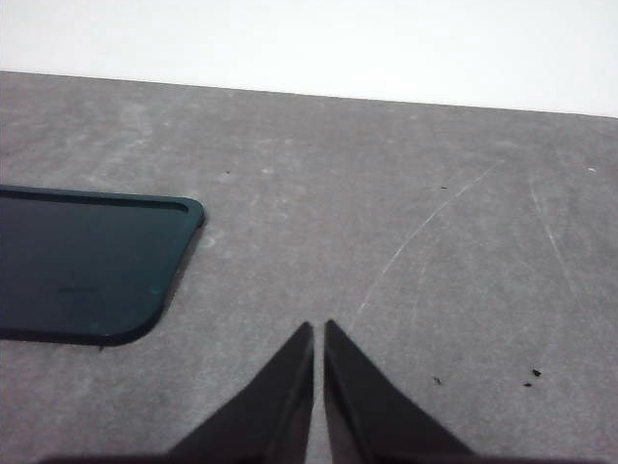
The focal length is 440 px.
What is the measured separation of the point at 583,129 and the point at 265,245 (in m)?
0.53

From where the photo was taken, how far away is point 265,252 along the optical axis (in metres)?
0.34

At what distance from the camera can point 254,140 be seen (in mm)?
519

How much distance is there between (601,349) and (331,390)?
25.3 centimetres

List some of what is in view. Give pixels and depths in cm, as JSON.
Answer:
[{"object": "black tray", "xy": [85, 266], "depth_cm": 31.0}]

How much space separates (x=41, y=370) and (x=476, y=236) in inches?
12.79

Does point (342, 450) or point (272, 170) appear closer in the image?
point (342, 450)

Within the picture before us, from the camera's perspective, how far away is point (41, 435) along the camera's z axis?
0.21 metres

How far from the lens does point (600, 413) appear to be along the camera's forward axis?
23.6 cm

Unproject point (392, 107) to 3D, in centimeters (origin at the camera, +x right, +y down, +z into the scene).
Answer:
(12.4, -18.3, 64.8)

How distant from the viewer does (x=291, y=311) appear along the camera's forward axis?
0.945 feet

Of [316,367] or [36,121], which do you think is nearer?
[316,367]

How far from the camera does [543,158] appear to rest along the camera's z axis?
0.52m

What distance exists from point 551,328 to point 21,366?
318mm

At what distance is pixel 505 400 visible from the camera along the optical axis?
0.24m

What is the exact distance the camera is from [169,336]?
0.870 feet

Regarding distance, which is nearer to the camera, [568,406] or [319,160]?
[568,406]

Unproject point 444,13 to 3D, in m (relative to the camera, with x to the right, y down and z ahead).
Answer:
(0.184, -0.297, 0.597)
